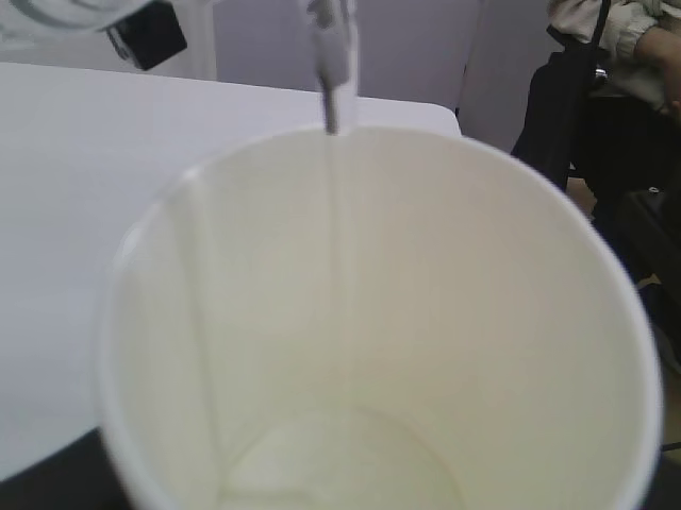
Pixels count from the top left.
how about the spot at (16,171), is it farther than 0.2 m from the camera
(yes/no)
Answer: Yes
what depth is the spot at (45,130) at
I need it in m. Roughly is fine. Answer in a sentence.
Answer: It's 0.5 m away.
In terms of distance to the camera, which is greater: the spot at (518,65) or the spot at (105,95)? Answer in a sentence.
Answer: My answer is the spot at (518,65).
Give me the depth of the spot at (468,62). I need it in m. Roughly is fine. Tell me briefly.
Answer: Estimated at 1.7 m.
